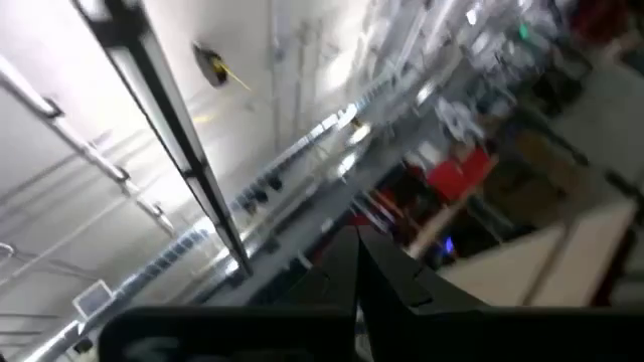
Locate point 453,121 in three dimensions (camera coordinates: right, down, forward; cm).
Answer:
(130.7, -61.5, 326.7)

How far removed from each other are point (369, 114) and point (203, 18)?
314.4 cm

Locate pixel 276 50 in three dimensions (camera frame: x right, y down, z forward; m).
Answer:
(-0.418, -1.170, 2.890)

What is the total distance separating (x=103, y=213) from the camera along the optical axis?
277.5 centimetres

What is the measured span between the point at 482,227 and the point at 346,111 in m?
2.380

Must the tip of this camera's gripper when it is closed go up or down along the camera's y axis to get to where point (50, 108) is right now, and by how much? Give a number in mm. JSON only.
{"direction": "up", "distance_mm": 444}

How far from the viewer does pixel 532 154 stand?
3182 millimetres

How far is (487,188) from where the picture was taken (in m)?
3.558

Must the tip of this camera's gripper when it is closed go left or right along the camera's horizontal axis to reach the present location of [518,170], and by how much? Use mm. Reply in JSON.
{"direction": "right", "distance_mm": 1929}

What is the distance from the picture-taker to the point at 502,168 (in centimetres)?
331.8

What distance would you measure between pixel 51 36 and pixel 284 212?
348.1 cm

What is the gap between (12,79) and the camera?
1.642m

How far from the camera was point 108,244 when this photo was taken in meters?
3.090

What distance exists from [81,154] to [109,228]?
0.984 meters

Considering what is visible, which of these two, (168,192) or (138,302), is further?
(138,302)

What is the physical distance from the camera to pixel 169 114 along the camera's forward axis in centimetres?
152.3

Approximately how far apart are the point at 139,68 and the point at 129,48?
9.4cm

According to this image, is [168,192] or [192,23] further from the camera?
[168,192]

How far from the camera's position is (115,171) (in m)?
2.545

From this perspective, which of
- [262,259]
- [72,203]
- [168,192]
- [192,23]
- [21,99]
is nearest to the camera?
[21,99]

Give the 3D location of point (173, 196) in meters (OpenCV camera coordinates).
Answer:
(-1.509, 0.144, 3.274)

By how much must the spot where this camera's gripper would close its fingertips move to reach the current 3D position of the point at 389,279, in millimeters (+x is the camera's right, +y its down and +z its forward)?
(4, 2, -40)

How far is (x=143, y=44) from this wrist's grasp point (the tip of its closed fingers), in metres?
1.384

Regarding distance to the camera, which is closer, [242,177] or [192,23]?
[192,23]

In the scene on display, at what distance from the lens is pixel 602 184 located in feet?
8.551

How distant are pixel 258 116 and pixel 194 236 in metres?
1.593

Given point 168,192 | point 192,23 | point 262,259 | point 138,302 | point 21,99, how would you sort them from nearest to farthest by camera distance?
point 21,99 → point 192,23 → point 168,192 → point 138,302 → point 262,259
